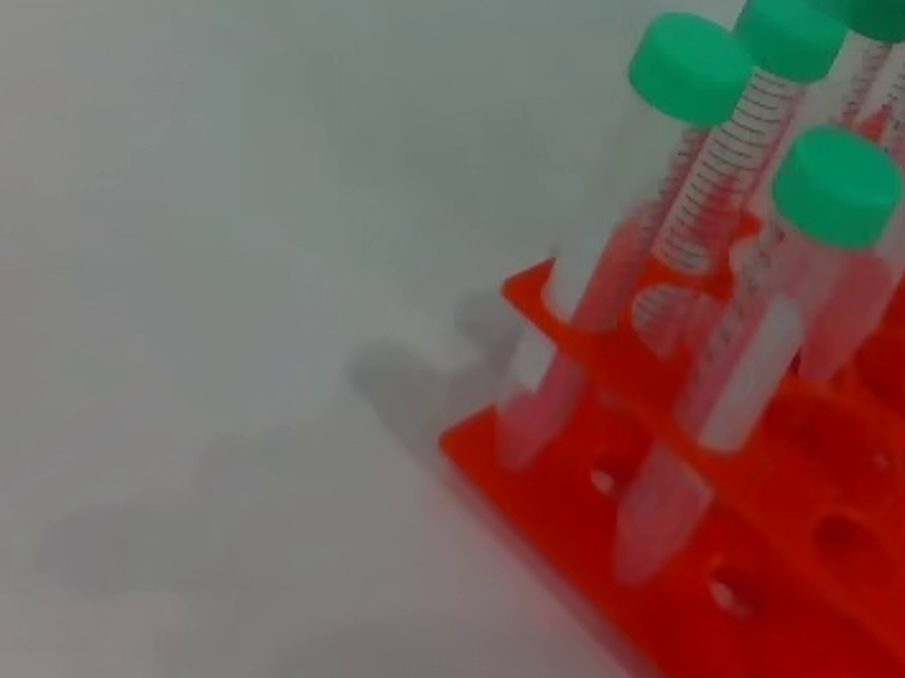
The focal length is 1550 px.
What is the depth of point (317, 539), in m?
0.31
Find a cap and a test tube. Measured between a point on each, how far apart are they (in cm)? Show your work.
Cap: at (834, 189), depth ≈ 25.9 cm
Test tube: at (694, 67), depth ≈ 27.1 cm
Difference across the image ≈ 3.1 cm
Depth difference = 27.1 − 25.9 = 1.2 cm
Straight-line distance = √(difference across the image² + depth difference²) = √(3.1² + 1.2²) = 3.3 cm
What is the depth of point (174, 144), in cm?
38.6
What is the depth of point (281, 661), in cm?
28.4
